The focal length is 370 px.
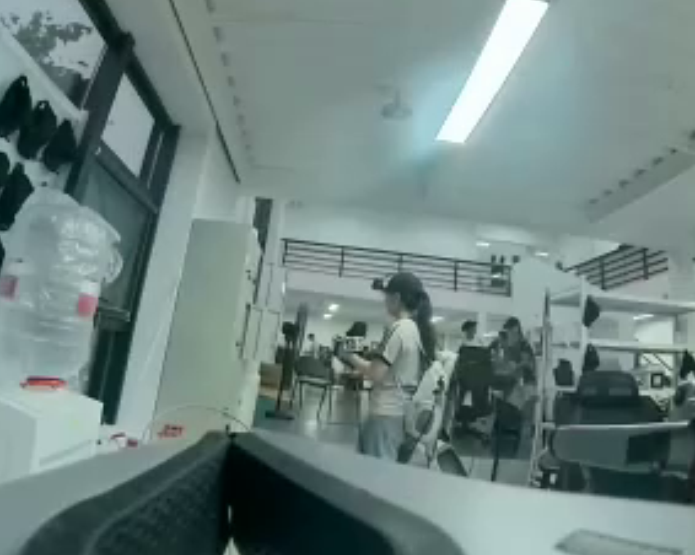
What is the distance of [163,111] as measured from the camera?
2.261 m

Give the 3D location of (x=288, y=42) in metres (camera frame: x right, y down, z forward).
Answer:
(-0.294, -1.491, 2.108)

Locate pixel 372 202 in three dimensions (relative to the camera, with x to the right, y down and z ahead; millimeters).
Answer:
(302, -864, 4394)

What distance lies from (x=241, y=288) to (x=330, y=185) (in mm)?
2071

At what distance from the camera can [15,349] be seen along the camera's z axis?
1.975 ft

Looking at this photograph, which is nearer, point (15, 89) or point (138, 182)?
point (15, 89)

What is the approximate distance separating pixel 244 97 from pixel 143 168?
3.228 feet

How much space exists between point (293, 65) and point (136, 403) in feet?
8.220

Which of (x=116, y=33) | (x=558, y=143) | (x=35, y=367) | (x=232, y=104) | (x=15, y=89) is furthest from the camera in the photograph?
(x=558, y=143)

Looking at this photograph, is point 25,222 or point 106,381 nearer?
point 25,222

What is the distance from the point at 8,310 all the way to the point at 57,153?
1.017 metres

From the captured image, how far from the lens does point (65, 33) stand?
113.7 cm

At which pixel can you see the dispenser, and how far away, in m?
(13, 433), 0.540 m

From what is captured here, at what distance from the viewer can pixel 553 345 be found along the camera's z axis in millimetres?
3906

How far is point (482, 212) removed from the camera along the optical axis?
4.488 m

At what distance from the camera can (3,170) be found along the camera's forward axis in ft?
2.947

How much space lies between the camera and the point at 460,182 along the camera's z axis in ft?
12.694

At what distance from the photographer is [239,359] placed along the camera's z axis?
2512 mm
